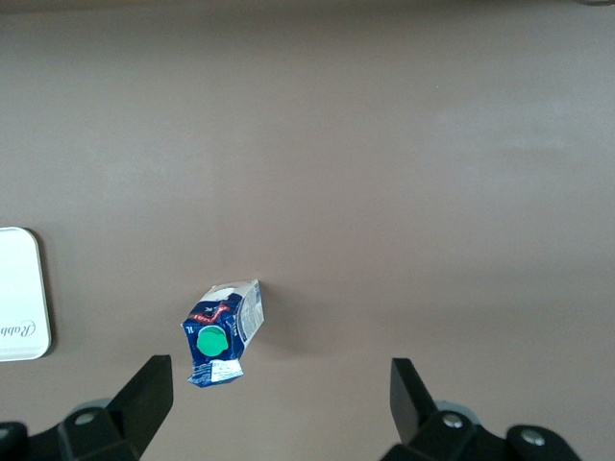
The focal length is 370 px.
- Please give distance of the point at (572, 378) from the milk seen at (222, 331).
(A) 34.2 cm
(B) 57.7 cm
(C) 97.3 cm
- (B) 57.7 cm
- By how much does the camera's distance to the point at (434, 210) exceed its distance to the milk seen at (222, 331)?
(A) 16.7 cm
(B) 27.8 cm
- (A) 16.7 cm
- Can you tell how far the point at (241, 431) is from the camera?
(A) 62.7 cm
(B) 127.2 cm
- (A) 62.7 cm
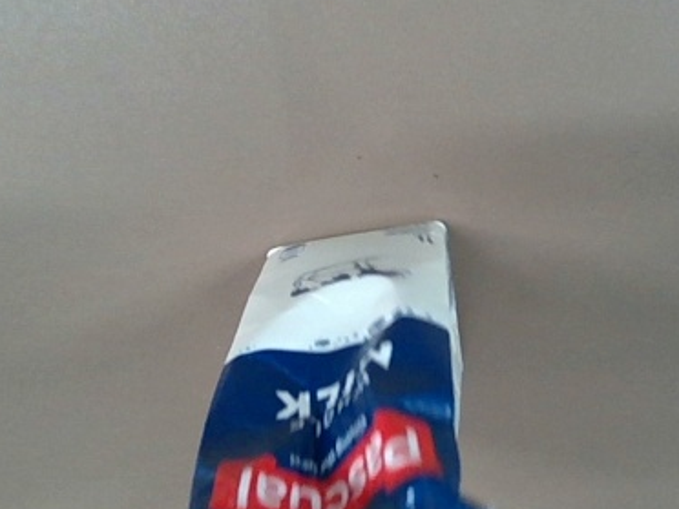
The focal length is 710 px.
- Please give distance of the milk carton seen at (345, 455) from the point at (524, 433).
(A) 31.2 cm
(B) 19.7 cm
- (B) 19.7 cm
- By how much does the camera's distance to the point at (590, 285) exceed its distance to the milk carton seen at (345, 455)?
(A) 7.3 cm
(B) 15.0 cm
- (B) 15.0 cm
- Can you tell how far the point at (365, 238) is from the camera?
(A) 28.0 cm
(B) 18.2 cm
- (A) 28.0 cm
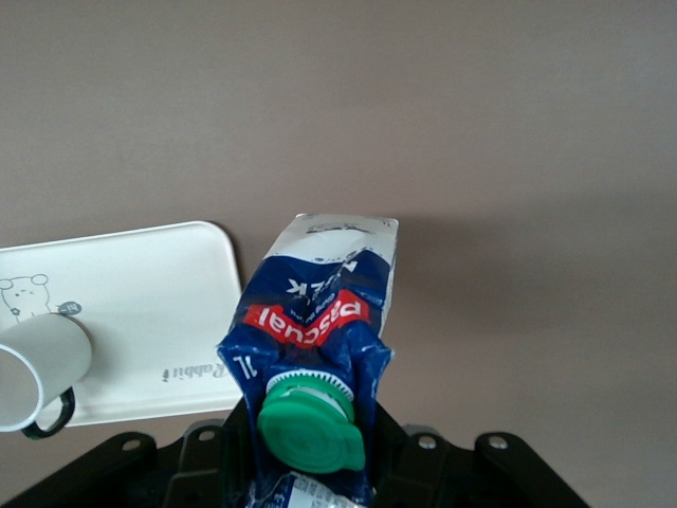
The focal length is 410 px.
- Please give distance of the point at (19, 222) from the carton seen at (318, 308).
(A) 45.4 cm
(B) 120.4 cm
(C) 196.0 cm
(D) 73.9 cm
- (A) 45.4 cm
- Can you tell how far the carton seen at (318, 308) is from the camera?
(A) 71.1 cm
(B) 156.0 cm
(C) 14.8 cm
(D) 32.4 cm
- (C) 14.8 cm
